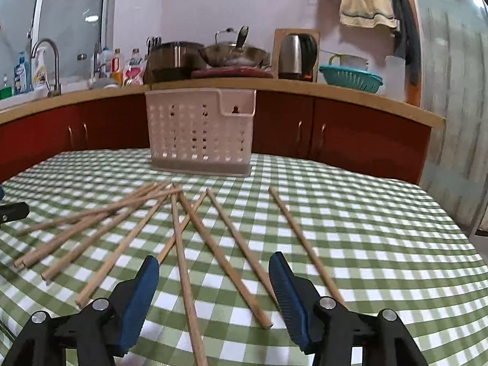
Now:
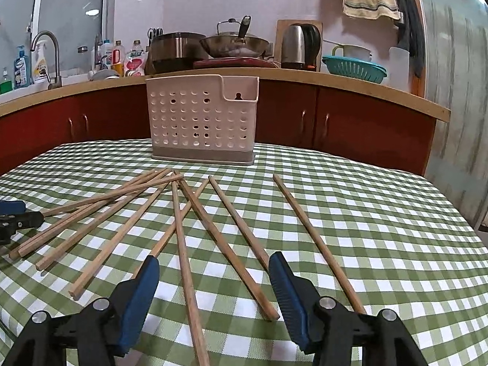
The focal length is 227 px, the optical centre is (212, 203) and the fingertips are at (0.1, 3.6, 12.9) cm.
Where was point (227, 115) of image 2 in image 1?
[225, 128]
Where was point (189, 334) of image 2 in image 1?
[189, 341]
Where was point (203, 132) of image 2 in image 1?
[201, 144]
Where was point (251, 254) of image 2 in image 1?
[246, 266]
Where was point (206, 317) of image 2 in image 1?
[205, 325]
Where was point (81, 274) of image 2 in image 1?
[86, 284]
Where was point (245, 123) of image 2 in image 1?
[242, 136]
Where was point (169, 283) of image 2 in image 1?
[169, 293]
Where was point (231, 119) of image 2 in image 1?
[228, 133]
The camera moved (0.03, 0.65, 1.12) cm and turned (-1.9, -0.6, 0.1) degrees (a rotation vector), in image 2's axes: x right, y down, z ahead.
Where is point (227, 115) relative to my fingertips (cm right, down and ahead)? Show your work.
In image 1: (225, 128)
Lens distortion: small
With the camera's turn undone = (225, 128) rotated by (1.9, 0.6, -0.1) degrees = (227, 119)
Disparity in y = 119 − 115 = 4 px, too small to triangulate
Depth ≈ 32.8 cm
Right of the camera ≈ 2.3 cm
Down from the camera ≈ -13.5 cm
From the fingertips = (right, down, depth) − fingertips = (2.3, -13.5, 32.8) − (0.1, 3.6, 12.9) = (2.2, -17.1, 19.9) cm
Between the fingers? no
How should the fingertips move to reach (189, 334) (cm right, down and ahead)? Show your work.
In image 1: (189, 341)
Lens distortion: too large to triangulate
Depth ≈ 12.2 cm
Right of the camera ≈ -1.4 cm
Down from the camera ≈ 8.1 cm
From the fingertips = (right, down, depth) − fingertips = (-1.4, 8.1, 12.2) − (0.1, 3.6, 12.9) = (-1.5, 4.5, -0.7) cm
Between the fingers? no
